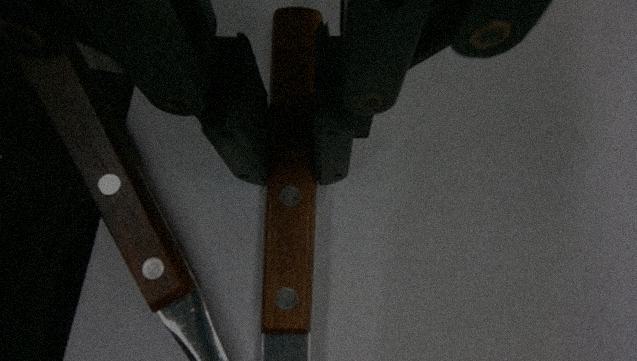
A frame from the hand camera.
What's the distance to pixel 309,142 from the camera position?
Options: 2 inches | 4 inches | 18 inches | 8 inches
4 inches
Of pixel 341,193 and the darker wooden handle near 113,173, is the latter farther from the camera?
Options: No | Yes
No
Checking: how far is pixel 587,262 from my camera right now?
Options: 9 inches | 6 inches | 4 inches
4 inches
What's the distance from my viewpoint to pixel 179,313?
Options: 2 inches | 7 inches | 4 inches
4 inches
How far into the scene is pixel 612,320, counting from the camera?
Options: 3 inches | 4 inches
4 inches
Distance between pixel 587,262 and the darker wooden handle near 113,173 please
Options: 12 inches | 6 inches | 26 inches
6 inches
